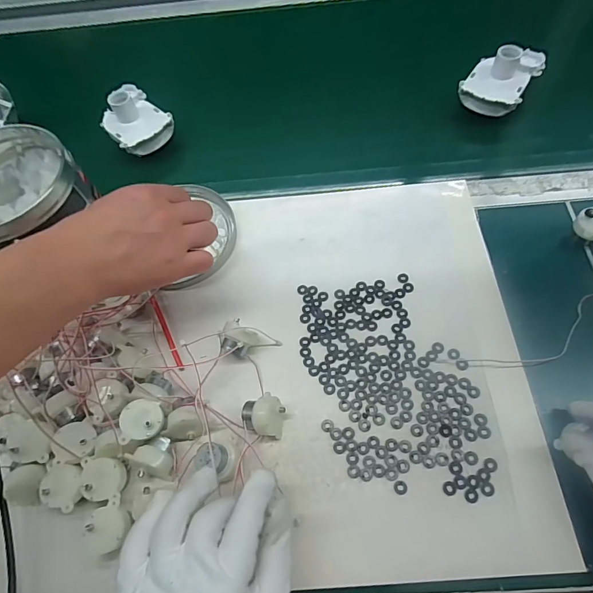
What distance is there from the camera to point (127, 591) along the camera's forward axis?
0.22 m

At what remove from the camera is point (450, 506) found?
27.7 cm

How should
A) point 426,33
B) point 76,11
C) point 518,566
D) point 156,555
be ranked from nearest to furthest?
1. point 156,555
2. point 518,566
3. point 76,11
4. point 426,33

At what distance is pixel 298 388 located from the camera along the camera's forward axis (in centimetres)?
33.9

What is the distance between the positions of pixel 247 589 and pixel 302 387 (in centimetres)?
16.0

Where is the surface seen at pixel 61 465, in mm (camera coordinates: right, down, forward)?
(-187, 137, 299)

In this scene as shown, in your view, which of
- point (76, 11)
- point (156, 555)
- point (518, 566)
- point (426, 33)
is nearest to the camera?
point (156, 555)

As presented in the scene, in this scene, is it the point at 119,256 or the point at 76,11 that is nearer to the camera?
the point at 119,256

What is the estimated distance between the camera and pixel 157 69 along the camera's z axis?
83.2cm

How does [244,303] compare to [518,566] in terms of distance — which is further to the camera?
[244,303]

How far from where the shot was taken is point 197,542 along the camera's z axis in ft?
0.74

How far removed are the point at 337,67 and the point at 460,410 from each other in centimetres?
83.8

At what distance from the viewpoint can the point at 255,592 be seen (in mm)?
218

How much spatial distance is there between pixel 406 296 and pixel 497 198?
161 millimetres

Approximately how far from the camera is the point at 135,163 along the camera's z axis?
0.90m

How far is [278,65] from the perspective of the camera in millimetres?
893

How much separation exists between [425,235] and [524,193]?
0.12m

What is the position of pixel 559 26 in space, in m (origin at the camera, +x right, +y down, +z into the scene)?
(0.463, -0.469, 0.694)

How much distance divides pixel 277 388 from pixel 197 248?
14.2 centimetres

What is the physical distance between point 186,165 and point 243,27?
304mm

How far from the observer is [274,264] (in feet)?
1.34

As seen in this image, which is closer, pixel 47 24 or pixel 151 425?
pixel 151 425

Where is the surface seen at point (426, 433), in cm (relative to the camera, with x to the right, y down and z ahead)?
(11.1, 11.7, 30.7)
